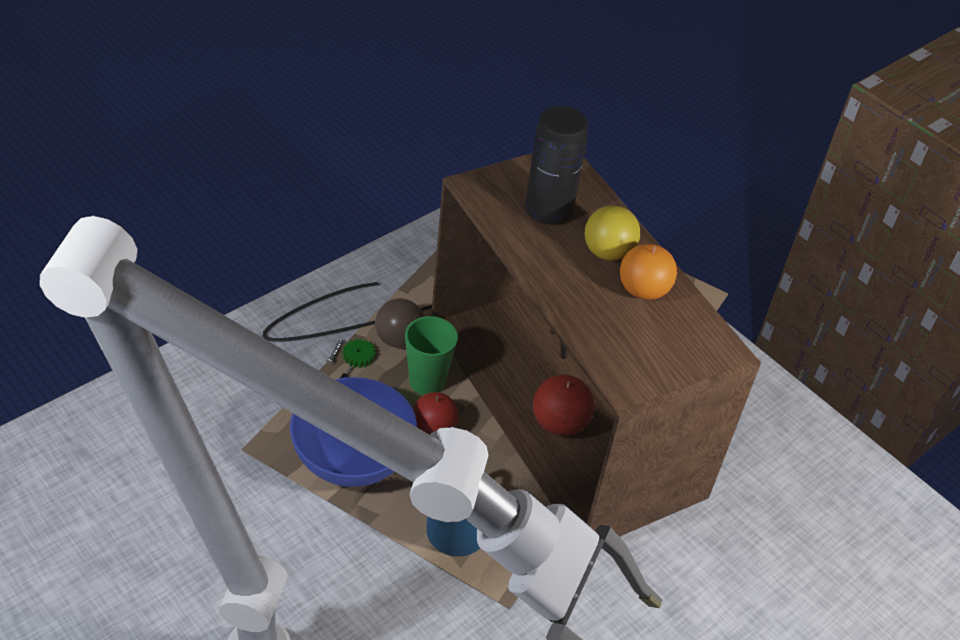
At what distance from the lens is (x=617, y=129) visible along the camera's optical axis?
141.13 inches

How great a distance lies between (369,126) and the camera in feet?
11.469

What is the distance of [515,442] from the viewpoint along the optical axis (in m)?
1.648

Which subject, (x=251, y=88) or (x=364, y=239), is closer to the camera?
(x=364, y=239)

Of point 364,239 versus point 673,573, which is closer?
point 673,573

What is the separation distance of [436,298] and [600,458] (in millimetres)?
325

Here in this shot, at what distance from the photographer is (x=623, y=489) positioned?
147.9cm

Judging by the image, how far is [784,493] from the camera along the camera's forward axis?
64.58 inches

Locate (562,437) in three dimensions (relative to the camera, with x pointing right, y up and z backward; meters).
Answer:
(0.110, -0.157, -1.661)

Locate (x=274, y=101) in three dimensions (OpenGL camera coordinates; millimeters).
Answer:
(-585, 622, -3535)

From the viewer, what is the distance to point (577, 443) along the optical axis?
165.6 centimetres

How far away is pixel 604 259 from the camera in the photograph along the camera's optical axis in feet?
4.926

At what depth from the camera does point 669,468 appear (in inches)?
59.08

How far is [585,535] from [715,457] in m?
0.449

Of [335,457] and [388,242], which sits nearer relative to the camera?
[335,457]

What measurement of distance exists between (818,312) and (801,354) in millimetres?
143

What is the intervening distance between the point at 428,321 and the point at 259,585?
0.502 metres
